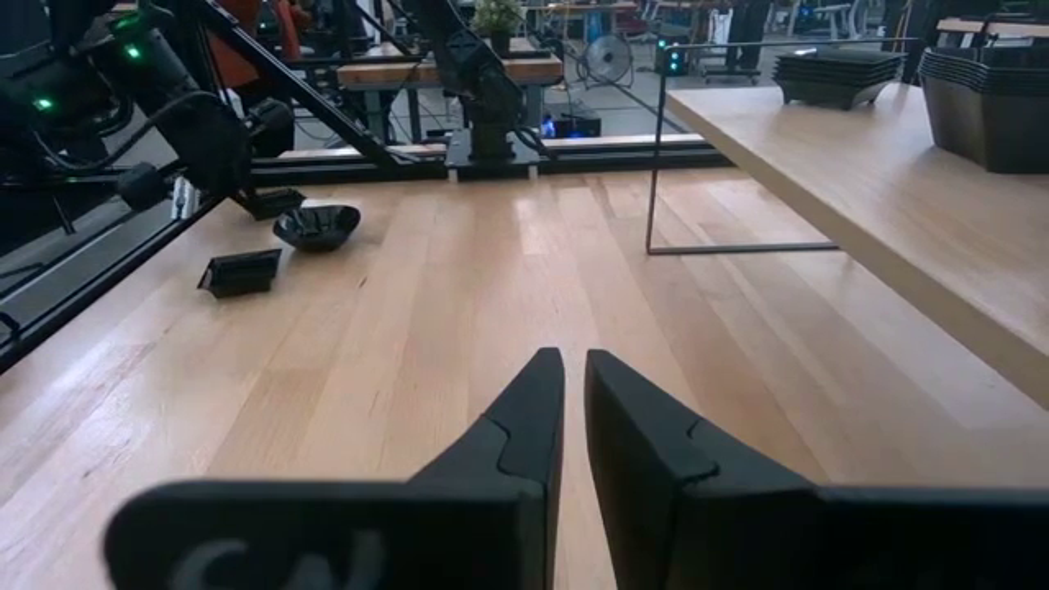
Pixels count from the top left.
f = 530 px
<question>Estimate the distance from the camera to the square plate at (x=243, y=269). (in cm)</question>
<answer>49.4</answer>
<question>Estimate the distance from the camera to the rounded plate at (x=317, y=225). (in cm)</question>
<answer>56.8</answer>
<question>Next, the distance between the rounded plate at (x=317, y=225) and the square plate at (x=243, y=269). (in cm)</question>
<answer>9.9</answer>
